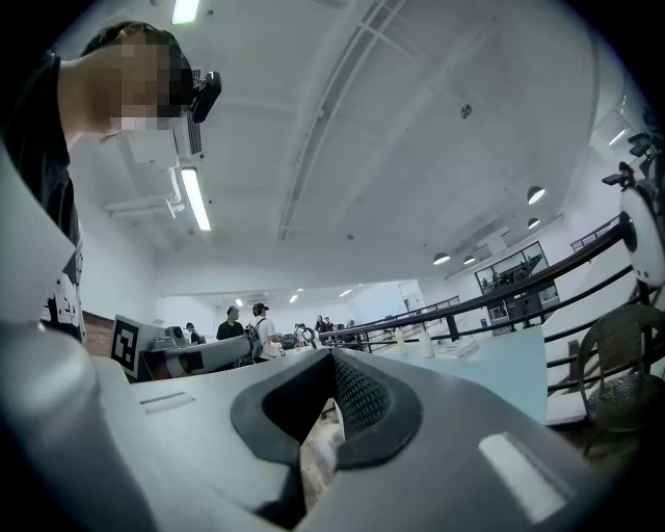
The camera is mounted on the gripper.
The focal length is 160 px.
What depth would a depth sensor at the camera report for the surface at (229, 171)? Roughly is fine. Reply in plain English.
I'd estimate 1.9 m.

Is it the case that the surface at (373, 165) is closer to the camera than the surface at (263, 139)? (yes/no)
no

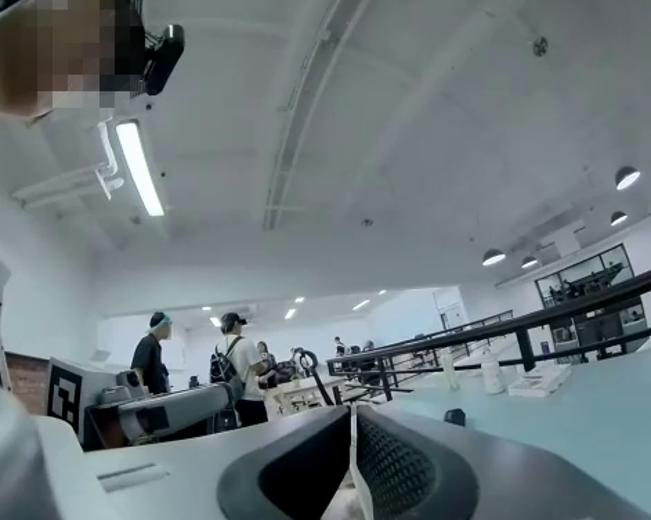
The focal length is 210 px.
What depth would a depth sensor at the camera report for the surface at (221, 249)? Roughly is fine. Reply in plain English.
I'd estimate 3.4 m.

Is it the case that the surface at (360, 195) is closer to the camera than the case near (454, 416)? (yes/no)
no

